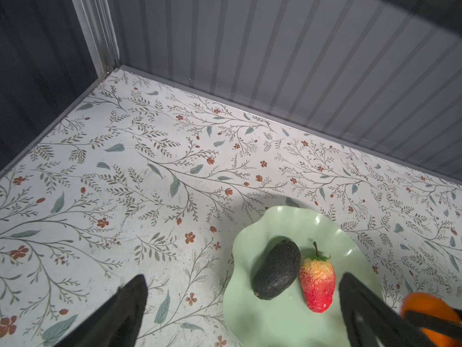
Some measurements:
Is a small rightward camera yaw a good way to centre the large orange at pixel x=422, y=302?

Yes

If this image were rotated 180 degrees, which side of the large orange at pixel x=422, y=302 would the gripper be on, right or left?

Right

